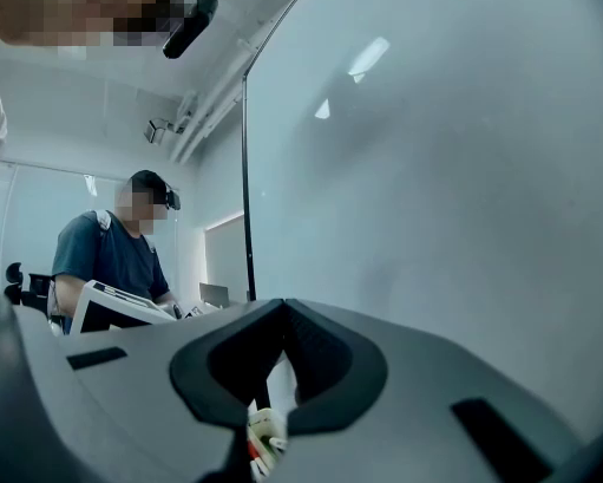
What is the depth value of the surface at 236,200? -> 69.3in, roughly.
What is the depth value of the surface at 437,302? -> 3.7in, roughly.
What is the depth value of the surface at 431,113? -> 3.3in, roughly.
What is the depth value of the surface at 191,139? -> 71.7in, roughly.
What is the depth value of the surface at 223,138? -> 73.7in, roughly.
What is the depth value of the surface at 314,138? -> 6.5in, roughly.
